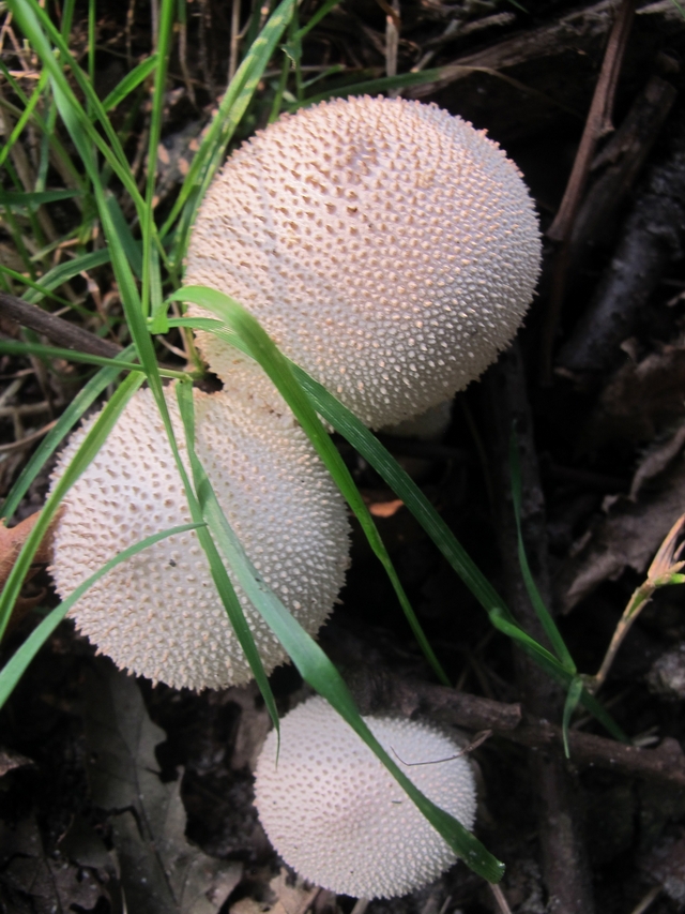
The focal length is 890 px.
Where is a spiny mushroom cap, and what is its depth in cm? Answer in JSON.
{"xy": [371, 251], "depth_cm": 13.1}
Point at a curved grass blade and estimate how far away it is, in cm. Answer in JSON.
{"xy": [322, 663], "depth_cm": 11.7}
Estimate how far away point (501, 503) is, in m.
0.176
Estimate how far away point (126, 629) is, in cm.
13.4
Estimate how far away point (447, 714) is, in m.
0.159
